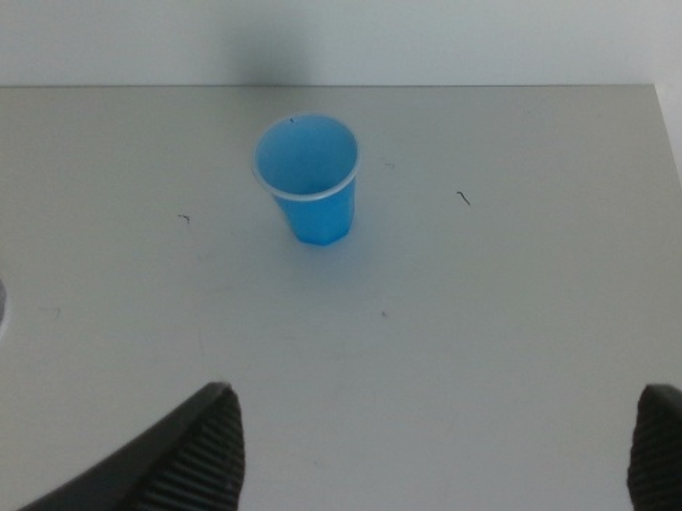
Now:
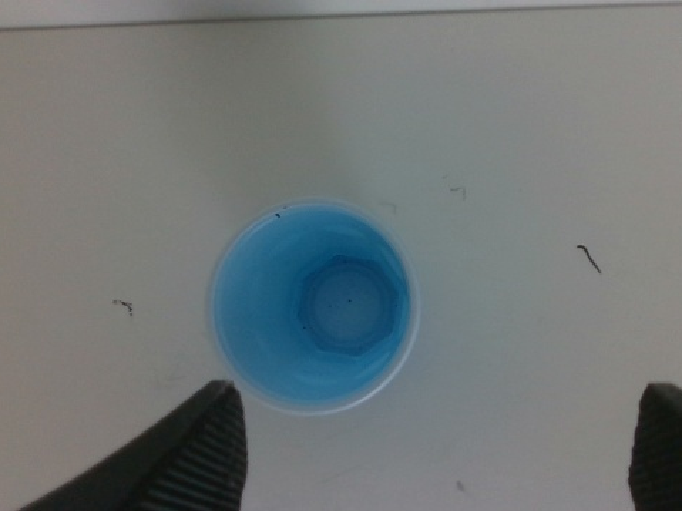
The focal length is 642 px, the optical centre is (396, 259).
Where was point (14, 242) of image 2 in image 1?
[121, 185]
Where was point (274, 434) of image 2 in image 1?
[268, 285]
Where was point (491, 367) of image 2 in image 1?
[406, 251]
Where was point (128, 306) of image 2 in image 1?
[187, 218]
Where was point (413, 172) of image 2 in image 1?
[365, 157]
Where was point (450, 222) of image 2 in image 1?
[385, 180]
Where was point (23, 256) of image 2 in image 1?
[125, 192]
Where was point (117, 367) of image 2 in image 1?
[174, 249]
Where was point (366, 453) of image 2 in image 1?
[326, 295]
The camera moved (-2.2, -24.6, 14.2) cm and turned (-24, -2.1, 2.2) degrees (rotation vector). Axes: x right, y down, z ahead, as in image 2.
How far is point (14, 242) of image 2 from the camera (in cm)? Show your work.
Match in image 1: (121, 185)
Lens distortion: small
With the camera's turn undone = (121, 185) rotated by (24, 2.1, -2.2) degrees = (102, -104)
Disparity in y = -104 - 242 = -346 px
Pixels from centre = -104 - 259 = -363 px
Depth = (focal length · move down - pixels from centre · move ahead) / disparity = (642 · (-24.6) - (-363) · 14.2) / (-346) = (-15793.2 - (-5154.6)) / (-346) = -10638.6 / (-346) = 30.7 cm
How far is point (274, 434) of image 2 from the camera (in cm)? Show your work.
Match in image 1: (268, 285)
Lens distortion: small
With the camera's turn undone = (268, 285) rotated by (24, 2.1, -2.2) degrees = (280, 10)
Disparity in y = 10 - 434 = -424 px
Pixels from centre = 10 - 259 = -249 px
Depth = (focal length · move down - pixels from centre · move ahead) / disparity = (642 · (-24.6) - (-249) · 14.2) / (-424) = (-15793.2 - (-3535.8)) / (-424) = -12257.4 / (-424) = 28.9 cm
